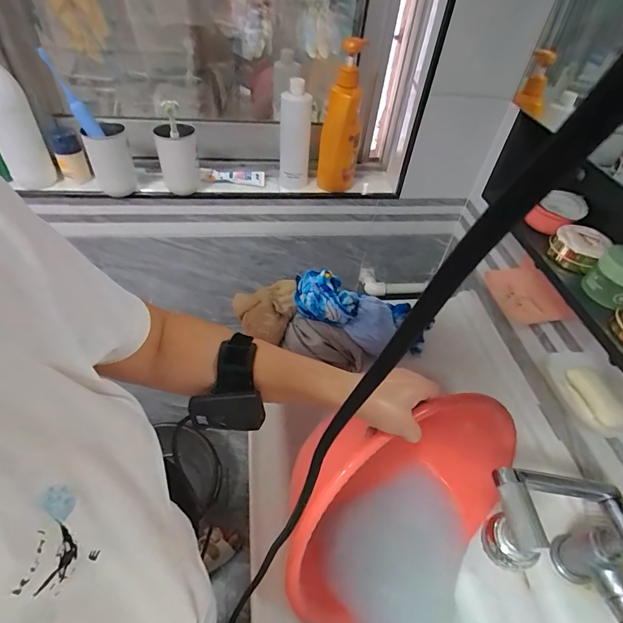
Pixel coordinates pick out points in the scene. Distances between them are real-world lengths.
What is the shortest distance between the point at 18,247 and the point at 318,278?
1.509 feet

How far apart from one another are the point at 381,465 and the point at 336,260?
20.28 inches

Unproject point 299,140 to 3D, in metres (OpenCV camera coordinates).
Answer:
(-0.026, -0.360, 0.813)

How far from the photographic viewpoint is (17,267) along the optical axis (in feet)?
0.769

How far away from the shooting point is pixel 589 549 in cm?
46.2

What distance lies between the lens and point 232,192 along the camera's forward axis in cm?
82.4

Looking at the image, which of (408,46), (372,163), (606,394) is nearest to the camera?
(606,394)

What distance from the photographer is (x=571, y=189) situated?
577 mm

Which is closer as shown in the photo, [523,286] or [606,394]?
[606,394]

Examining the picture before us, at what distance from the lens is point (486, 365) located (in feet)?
2.487

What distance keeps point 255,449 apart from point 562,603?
0.488 m

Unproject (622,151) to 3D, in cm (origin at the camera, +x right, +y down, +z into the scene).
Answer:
(75.5, -39.0, 93.6)

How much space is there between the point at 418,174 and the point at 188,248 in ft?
2.204

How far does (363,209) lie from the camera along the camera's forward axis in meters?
0.893

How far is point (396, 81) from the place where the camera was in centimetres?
95.9

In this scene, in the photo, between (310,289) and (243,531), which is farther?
(243,531)

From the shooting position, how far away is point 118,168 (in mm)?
716

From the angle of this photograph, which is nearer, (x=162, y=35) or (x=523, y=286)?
(x=523, y=286)

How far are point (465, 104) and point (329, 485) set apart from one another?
752mm

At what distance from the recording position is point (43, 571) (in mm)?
206

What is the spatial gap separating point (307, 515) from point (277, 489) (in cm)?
23.7

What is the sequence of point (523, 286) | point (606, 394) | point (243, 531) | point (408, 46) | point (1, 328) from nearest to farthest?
1. point (1, 328)
2. point (606, 394)
3. point (523, 286)
4. point (408, 46)
5. point (243, 531)

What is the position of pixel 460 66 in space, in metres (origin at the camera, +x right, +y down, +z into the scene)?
(0.254, -0.419, 0.658)
